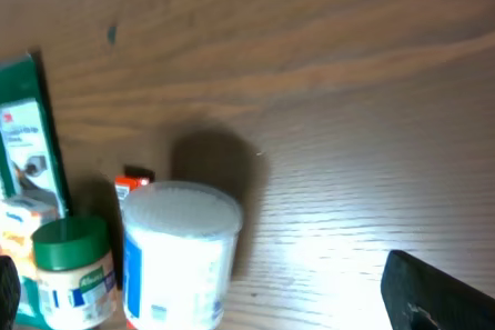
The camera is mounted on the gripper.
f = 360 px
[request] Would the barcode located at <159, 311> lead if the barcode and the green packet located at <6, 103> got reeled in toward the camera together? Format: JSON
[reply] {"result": "yes"}
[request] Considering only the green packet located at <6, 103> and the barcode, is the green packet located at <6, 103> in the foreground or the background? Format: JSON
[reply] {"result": "the background"}
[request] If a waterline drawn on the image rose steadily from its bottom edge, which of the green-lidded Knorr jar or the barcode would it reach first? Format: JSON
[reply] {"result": "the barcode"}
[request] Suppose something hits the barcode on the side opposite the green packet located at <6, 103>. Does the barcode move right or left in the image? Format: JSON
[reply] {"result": "left"}
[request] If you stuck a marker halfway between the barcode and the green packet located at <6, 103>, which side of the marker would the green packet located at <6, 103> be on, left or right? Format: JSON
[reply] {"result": "left"}
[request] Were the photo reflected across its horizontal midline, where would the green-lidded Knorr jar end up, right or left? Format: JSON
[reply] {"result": "left"}
